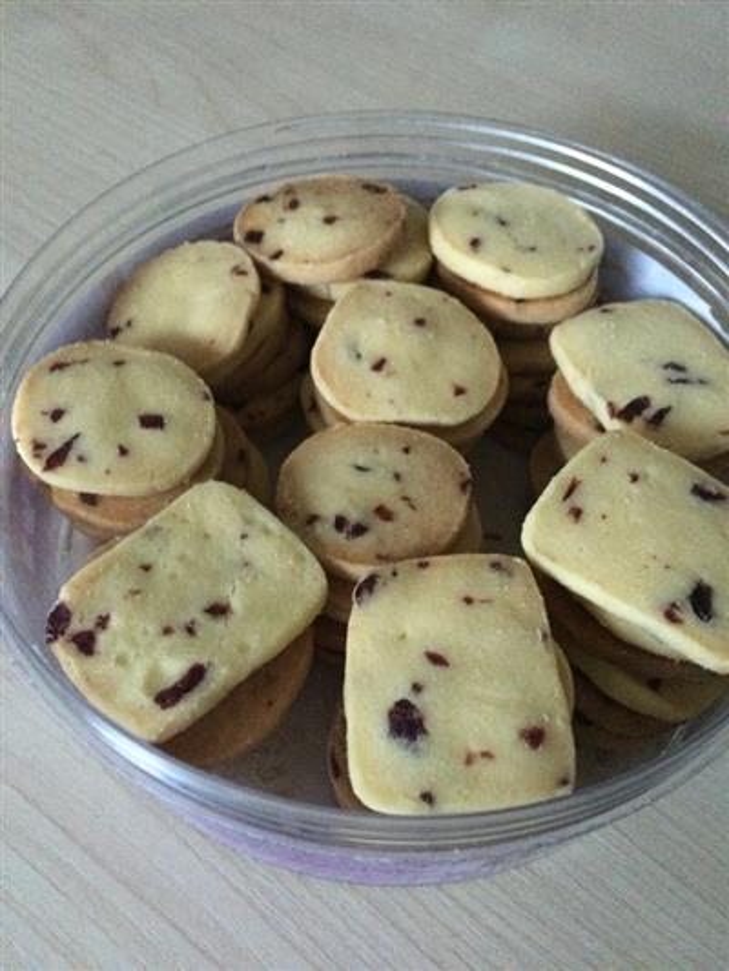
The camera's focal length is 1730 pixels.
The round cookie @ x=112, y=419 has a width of 4.2 centimeters.
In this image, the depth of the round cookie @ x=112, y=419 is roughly 35.7 centimeters.
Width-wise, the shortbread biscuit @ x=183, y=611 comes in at 3.5 centimeters.
